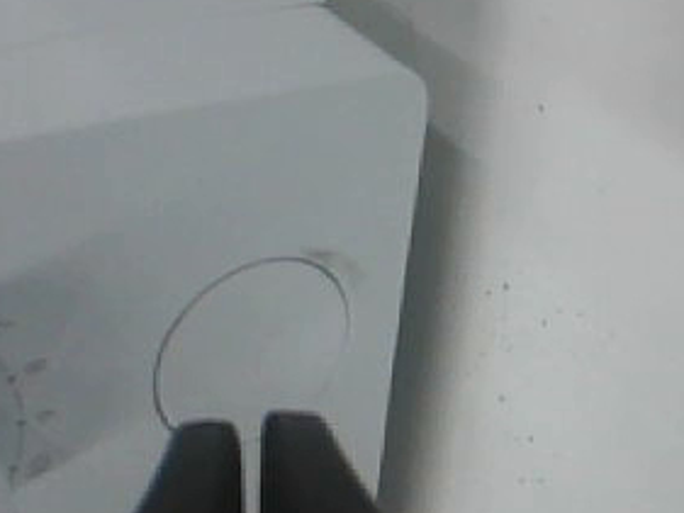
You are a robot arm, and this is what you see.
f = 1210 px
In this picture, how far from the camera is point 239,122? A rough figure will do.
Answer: 17 cm
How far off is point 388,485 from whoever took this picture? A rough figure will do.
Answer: 25 cm
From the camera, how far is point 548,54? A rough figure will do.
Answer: 19 cm
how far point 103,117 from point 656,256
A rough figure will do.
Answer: 8 cm
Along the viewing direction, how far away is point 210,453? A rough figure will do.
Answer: 11 cm
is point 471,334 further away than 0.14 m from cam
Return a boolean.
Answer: true
